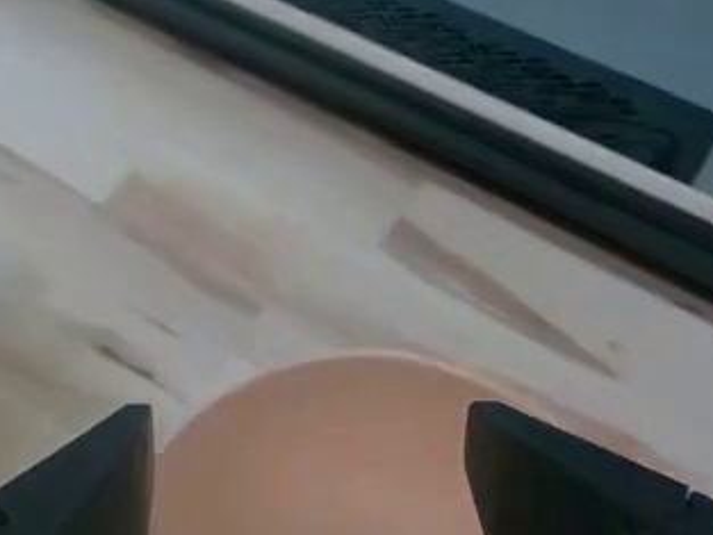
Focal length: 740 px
Let me know whether point (625,440) is farther from the camera than 400 mm. (Y/N)

N.

From the camera, how far is point (545,142)? Roughly is fine.

Roughly 325 mm.

For this image, determine the depth of point (575,12). Roughly is fine.

Looks like 1472 mm.

